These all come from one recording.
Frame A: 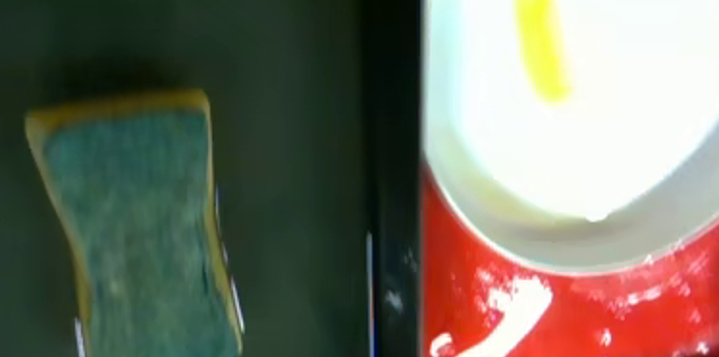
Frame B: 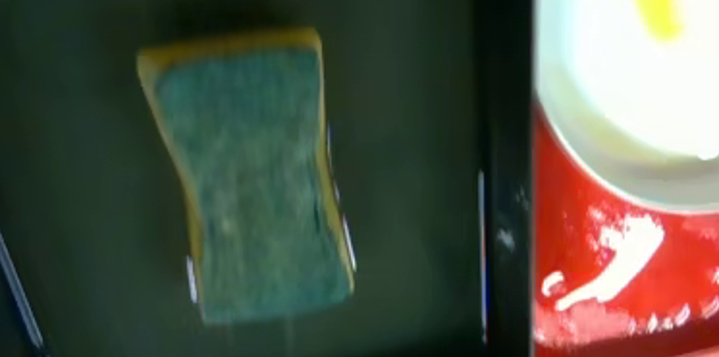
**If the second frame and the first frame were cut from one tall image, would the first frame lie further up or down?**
up

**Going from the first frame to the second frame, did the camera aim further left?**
yes

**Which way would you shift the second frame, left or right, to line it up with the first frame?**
left

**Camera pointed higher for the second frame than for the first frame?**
no

